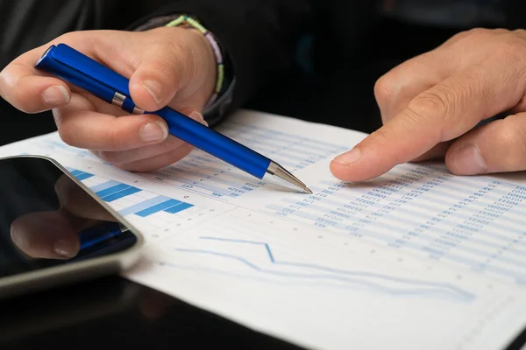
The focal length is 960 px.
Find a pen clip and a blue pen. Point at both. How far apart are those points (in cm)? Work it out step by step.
Pen clip: at (91, 68), depth ≈ 42.7 cm
Blue pen: at (174, 120), depth ≈ 43.4 cm
Offset across the image ≈ 4.3 cm
Depth offset = 43.4 - 42.7 = 0.7 cm
Total distance = sqrt(offset across the image^2 + depth offset^2) = sqrt(4.3^2 + 0.7^2) = 4.4 cm
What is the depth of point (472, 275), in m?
0.357
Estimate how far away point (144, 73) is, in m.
0.421
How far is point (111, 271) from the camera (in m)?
0.356
